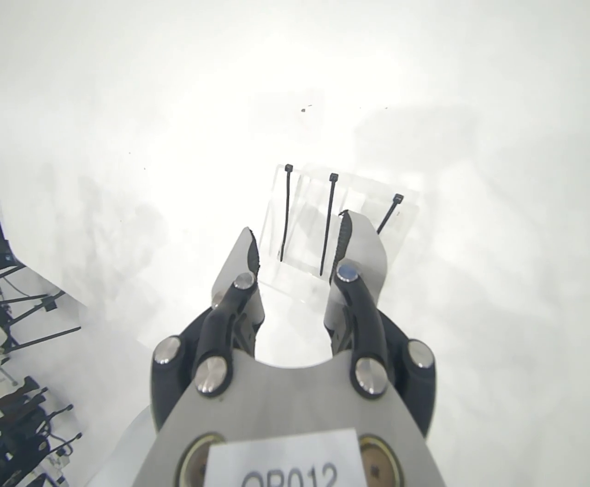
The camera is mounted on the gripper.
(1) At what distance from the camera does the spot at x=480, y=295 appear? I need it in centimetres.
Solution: 15.2 cm or so.
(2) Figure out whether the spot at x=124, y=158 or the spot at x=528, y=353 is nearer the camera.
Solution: The spot at x=528, y=353 is in front.
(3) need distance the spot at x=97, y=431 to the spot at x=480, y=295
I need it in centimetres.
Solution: Estimated: 436.7 cm.
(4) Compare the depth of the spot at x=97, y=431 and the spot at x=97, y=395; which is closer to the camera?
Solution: The spot at x=97, y=395 is nearer the lens.
